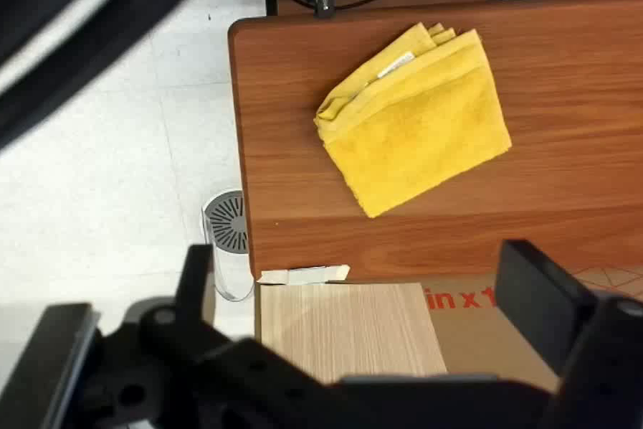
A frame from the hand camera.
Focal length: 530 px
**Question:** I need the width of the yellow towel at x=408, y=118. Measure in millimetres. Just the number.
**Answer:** 182

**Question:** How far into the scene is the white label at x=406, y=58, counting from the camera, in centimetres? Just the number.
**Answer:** 53.0

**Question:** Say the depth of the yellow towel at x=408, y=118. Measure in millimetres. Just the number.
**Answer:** 559

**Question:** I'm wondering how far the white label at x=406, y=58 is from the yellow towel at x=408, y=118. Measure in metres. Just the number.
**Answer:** 0.064

